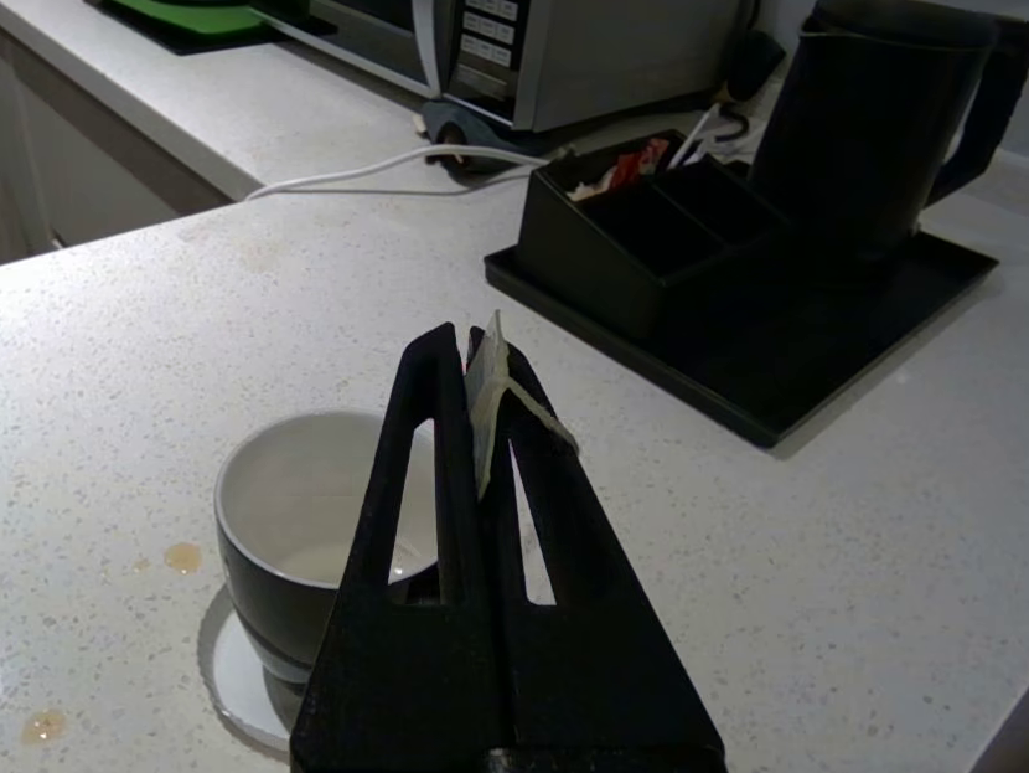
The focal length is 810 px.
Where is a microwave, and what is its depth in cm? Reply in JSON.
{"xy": [554, 31], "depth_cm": 71.1}
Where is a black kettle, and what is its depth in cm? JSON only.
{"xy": [895, 56], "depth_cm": 52.5}
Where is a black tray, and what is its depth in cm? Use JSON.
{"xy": [758, 366], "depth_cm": 52.9}
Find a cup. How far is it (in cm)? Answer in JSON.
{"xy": [295, 475], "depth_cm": 33.6}
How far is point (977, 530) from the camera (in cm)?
43.5
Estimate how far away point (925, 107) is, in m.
0.542
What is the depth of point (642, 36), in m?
0.802
